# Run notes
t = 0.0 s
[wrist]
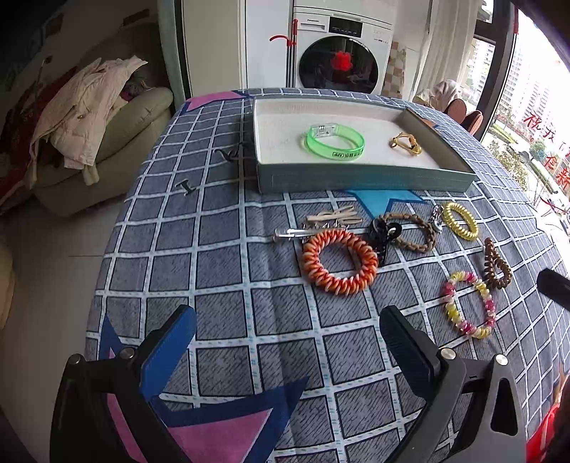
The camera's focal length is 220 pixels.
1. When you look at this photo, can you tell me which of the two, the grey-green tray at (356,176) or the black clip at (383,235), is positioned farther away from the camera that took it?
grey-green tray
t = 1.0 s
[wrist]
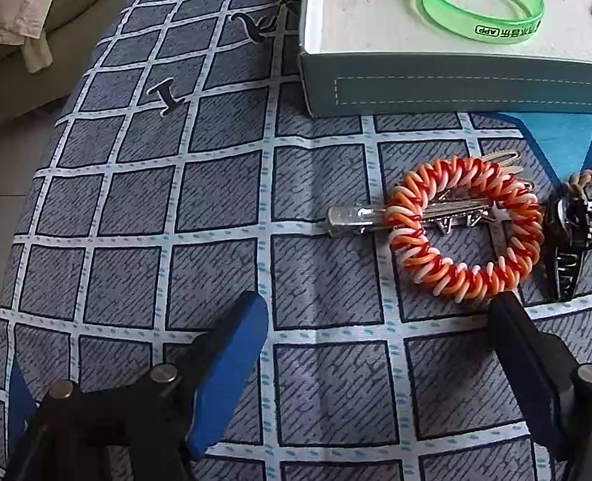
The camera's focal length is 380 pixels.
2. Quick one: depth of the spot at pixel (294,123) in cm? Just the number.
16.1
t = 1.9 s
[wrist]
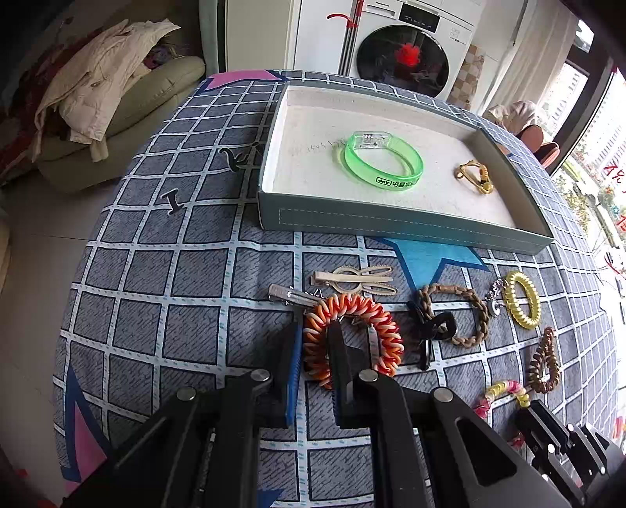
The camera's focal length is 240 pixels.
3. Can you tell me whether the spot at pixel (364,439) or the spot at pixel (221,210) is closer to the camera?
spot at pixel (364,439)
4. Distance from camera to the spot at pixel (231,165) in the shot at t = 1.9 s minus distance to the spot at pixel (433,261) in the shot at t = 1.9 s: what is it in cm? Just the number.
2.5
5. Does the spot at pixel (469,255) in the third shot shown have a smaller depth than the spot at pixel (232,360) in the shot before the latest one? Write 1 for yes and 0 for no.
0
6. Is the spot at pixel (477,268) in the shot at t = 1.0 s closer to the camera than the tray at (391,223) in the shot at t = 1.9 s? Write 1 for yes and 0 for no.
1
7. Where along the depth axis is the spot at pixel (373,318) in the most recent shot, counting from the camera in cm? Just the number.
12.5
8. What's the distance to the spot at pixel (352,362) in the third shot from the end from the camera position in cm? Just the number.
12.2
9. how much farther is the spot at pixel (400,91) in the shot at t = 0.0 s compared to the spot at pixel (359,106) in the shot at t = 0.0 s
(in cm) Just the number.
77.8
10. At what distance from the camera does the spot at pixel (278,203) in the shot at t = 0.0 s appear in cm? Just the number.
20.1
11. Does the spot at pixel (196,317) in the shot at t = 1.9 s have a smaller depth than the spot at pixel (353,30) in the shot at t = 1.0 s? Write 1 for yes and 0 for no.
1
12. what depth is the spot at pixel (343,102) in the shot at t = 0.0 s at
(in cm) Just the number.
31.5
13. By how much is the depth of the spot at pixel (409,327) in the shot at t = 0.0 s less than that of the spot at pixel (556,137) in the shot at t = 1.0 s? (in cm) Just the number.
5.8
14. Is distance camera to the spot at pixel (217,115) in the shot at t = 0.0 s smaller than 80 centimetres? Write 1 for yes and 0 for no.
1
